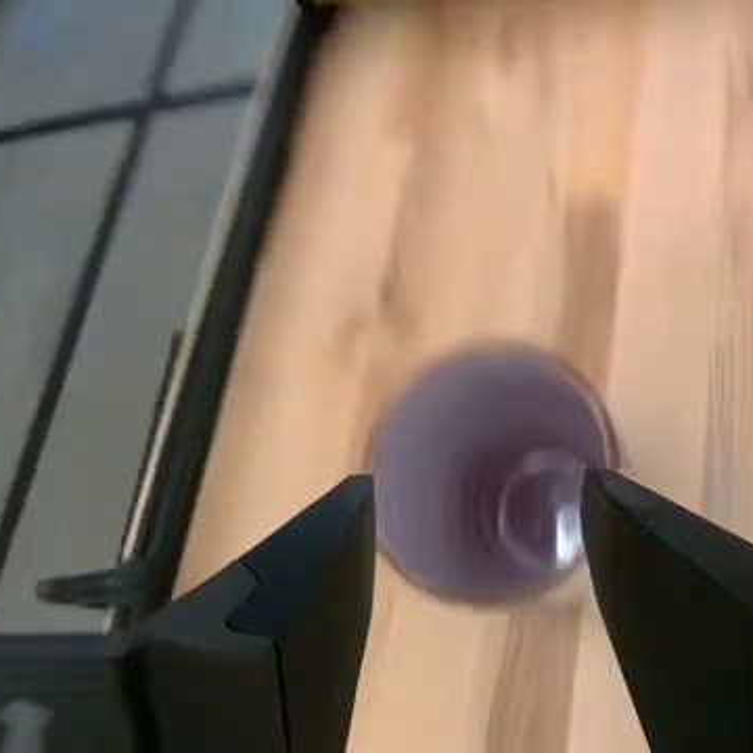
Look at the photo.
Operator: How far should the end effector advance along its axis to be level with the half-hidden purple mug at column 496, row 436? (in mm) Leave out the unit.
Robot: 123
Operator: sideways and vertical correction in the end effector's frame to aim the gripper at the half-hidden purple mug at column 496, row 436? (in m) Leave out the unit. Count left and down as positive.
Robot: [-0.02, 0.04]
